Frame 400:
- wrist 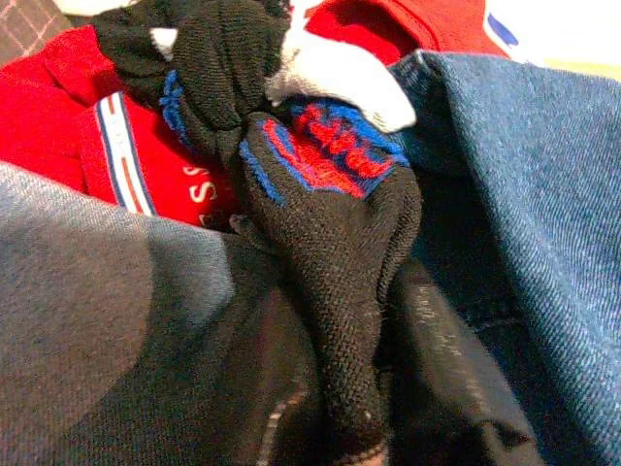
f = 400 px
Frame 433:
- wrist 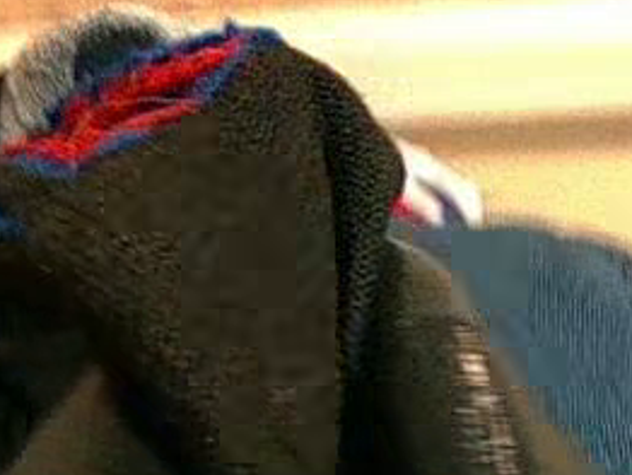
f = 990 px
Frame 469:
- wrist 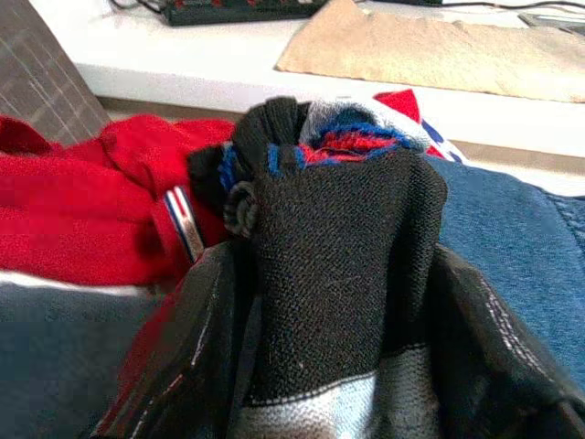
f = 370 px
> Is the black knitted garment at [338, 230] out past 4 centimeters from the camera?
yes
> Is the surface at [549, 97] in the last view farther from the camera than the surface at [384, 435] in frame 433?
yes
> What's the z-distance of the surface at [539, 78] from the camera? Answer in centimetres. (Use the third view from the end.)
11.3 centimeters
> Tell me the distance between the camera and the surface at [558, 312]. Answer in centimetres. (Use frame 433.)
17.4 centimeters
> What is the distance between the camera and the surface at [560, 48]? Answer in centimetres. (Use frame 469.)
49.8 centimeters
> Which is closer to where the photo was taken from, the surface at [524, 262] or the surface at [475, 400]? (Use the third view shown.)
the surface at [475, 400]
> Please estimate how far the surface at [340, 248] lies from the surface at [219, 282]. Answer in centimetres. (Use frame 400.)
5.1 centimeters
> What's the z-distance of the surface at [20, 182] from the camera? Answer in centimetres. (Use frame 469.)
19.8 centimeters
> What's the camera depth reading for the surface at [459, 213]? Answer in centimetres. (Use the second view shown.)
27.6 centimeters
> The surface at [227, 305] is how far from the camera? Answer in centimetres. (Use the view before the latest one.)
6.7 centimeters
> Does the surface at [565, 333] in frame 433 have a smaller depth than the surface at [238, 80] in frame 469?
yes
